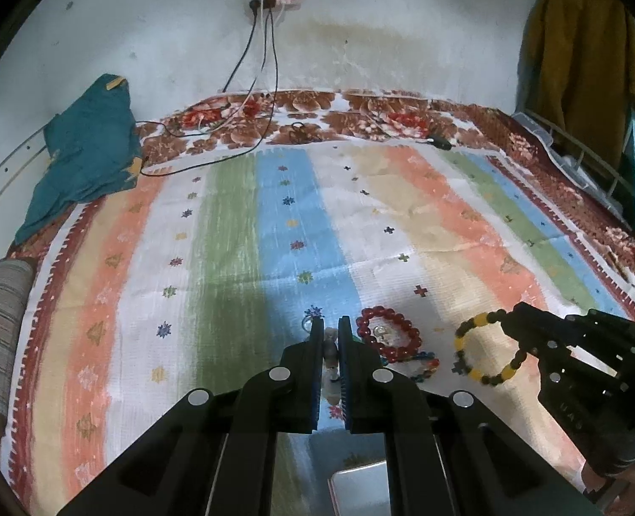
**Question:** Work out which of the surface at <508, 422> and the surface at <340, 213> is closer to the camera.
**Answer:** The surface at <508, 422>.

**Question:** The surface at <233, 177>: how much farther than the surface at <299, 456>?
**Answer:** 32 cm.

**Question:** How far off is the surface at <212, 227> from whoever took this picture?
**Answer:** 41 cm.

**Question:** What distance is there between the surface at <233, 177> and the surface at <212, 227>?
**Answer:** 16 cm.

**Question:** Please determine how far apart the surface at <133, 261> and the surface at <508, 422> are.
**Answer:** 57 cm.

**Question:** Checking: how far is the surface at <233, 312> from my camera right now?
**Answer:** 30 cm.

